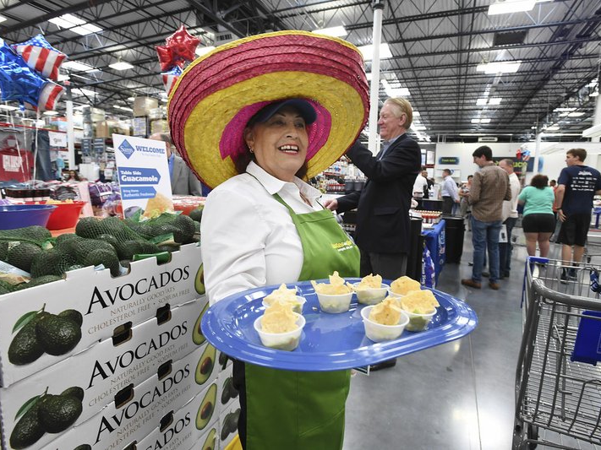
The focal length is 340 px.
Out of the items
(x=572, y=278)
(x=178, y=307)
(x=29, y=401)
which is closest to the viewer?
(x=29, y=401)

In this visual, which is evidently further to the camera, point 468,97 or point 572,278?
point 468,97

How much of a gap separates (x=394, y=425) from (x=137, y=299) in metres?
1.90

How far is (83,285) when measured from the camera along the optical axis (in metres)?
0.99

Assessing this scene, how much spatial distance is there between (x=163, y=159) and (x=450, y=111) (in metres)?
24.5

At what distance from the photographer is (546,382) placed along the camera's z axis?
4.59ft

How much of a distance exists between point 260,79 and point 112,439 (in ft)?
4.33

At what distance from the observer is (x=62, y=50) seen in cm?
1434

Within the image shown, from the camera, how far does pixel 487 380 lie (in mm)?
2743

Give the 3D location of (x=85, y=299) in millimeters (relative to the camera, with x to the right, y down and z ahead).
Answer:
(-632, 219, 1013)

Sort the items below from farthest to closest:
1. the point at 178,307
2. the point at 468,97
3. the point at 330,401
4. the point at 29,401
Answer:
the point at 468,97, the point at 178,307, the point at 330,401, the point at 29,401

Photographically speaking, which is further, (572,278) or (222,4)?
(222,4)

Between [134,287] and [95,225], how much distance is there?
34cm

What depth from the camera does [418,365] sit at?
2966 millimetres

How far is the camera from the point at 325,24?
11182 millimetres

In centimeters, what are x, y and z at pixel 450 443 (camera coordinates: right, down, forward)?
(92, 134, 207)

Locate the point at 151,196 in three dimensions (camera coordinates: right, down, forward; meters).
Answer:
(-0.86, -0.17, 1.98)

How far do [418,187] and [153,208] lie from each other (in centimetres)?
736

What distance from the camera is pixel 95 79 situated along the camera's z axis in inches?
673

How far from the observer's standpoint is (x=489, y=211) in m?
4.93

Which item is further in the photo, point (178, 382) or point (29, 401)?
point (178, 382)

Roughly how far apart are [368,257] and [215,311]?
2.17 m

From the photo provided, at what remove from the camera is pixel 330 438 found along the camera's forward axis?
1256 millimetres
